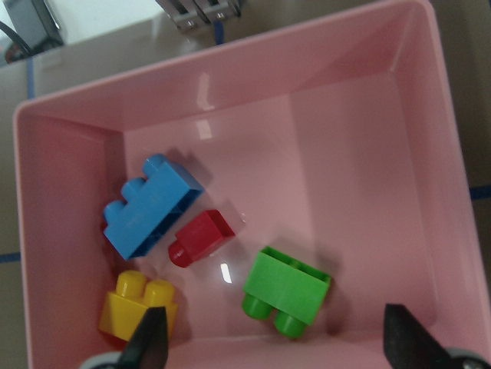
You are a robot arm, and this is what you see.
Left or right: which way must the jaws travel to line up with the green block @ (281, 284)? right
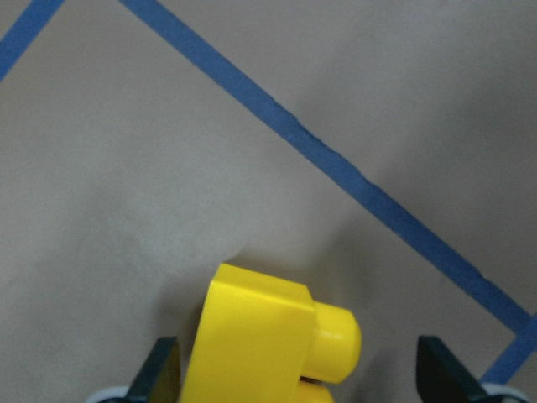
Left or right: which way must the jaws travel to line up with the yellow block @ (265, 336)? left
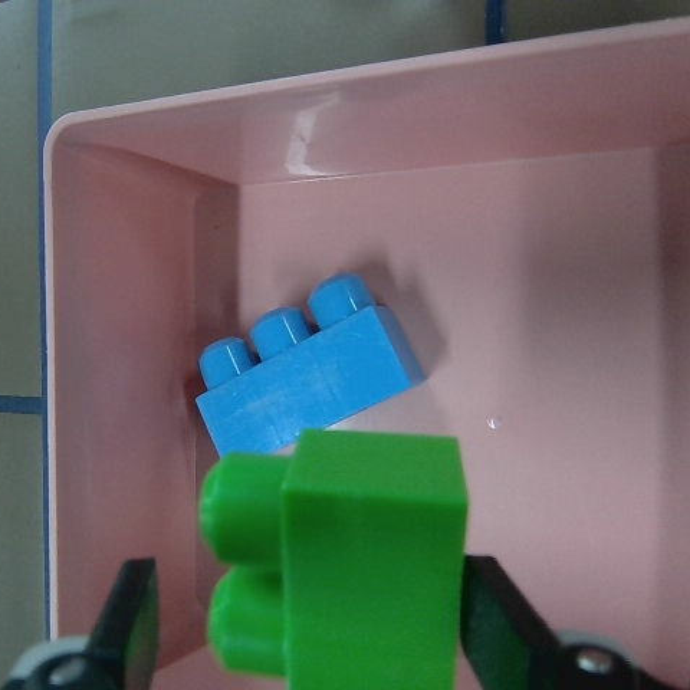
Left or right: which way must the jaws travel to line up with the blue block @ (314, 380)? right
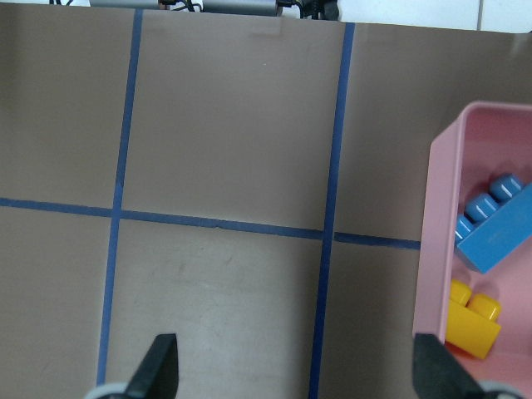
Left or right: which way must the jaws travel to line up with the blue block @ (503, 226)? right
